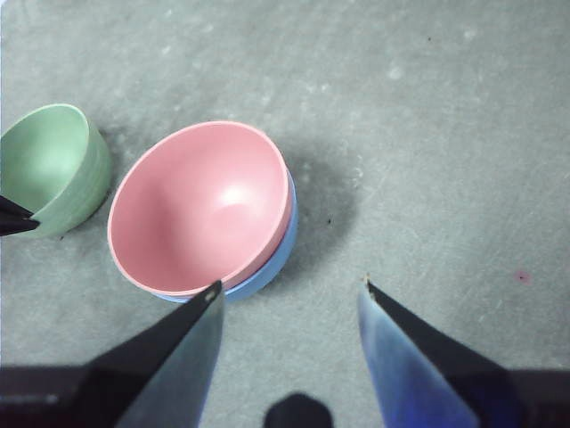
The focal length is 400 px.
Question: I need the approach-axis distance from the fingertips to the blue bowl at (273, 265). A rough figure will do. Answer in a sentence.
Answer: It's 6 inches.

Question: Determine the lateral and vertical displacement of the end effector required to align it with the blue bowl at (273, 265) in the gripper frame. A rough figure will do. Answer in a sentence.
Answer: The gripper should go 1 inch to the left and 3 inches down.

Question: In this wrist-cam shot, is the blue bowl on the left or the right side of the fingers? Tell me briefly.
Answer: Left, that's it.

